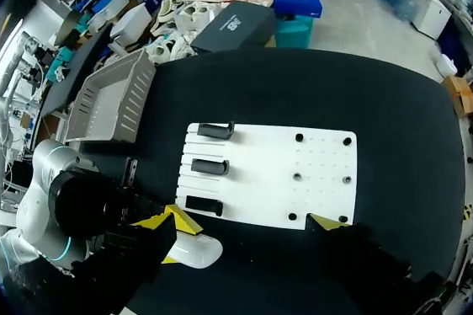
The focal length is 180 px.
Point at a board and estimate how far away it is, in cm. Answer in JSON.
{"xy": [271, 178], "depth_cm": 26.7}
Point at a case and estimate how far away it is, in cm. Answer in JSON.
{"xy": [195, 249], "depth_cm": 12.4}
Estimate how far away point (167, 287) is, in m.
0.264
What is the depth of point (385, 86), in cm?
25.8
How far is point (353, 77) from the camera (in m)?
0.280
